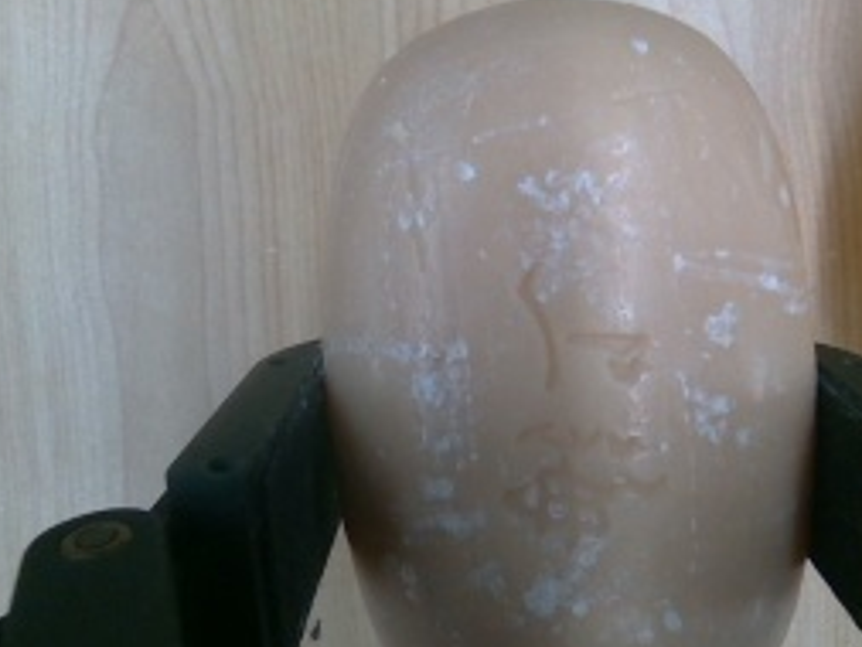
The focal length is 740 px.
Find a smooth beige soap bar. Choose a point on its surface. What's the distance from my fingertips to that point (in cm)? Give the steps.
Where the fingertips would meet: pixel (561, 396), depth ≈ 11.2 cm
Smooth beige soap bar: pixel (570, 321), depth ≈ 7.0 cm
Ahead = object depth - fingertip depth = 7.0 - 11.2 = -4.2 cm
Right of the fingertips ≈ -0.2 cm
Down from the fingertips ≈ -1.0 cm
Distance = √(ahead² + right² + down²) = √((-4.2)² + (-0.2)² + (-1.0)²) = 4.3 cm
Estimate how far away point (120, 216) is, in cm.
16.1
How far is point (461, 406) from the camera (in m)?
0.073
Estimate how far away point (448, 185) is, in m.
0.072
